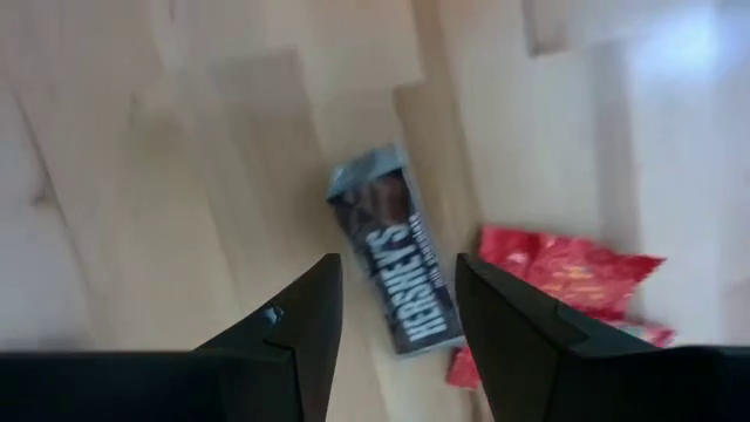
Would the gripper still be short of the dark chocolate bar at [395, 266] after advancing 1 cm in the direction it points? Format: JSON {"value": true}
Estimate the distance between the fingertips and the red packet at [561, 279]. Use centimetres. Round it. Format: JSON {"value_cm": 9}
